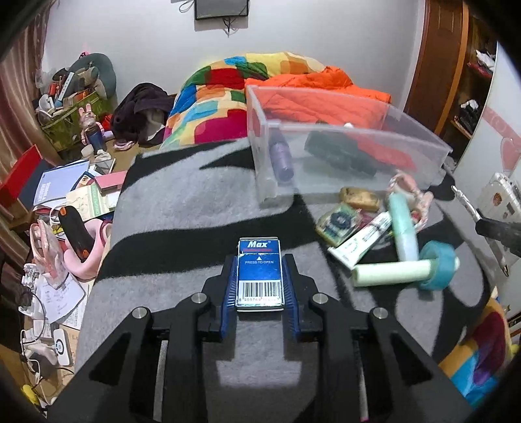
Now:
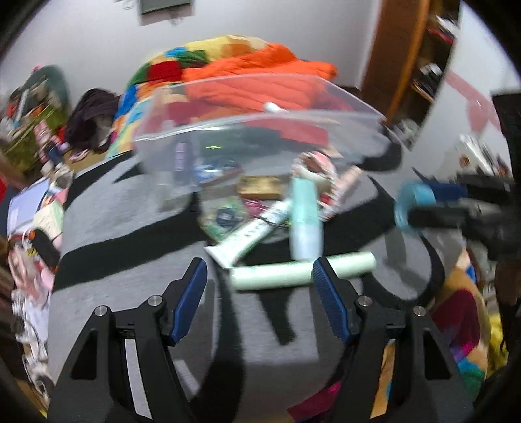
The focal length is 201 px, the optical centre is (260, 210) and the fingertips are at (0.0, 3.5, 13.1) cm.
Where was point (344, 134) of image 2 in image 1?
[416, 160]
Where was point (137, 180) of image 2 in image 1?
[229, 170]
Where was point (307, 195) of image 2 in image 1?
[403, 210]
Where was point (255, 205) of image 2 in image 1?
[361, 214]
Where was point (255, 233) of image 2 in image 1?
[370, 238]
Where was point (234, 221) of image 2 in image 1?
[349, 226]
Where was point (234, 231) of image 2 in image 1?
[352, 235]
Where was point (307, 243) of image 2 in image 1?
[409, 250]
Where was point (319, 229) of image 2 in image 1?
[415, 240]
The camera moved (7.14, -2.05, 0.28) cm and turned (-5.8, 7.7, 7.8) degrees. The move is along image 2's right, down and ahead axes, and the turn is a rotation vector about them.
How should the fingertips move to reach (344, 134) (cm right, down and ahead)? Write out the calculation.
Match in image 1: (416, 160)
Lens distortion: too large to triangulate
Estimated depth: about 19.0 cm
Right of the camera: about 9.0 cm
Down from the camera: about -8.1 cm
Offset = (right, down, depth) - fingertips = (9.0, -8.1, 19.0) - (0.0, 3.5, 13.1) = (9.0, -11.6, 5.9) cm
Is that point where the fingertips would close? no
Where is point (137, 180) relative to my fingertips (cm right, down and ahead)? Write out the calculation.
Match in image 1: (229, 170)
Lens distortion: too large to triangulate
Estimated depth: about 18.9 cm
Right of the camera: about -13.6 cm
Down from the camera: about -3.3 cm
Offset = (right, down, depth) - fingertips = (-13.6, -3.3, 18.9) - (0.0, 3.5, 13.1) = (-13.6, -6.8, 5.8) cm
Is that point where the fingertips would close? no
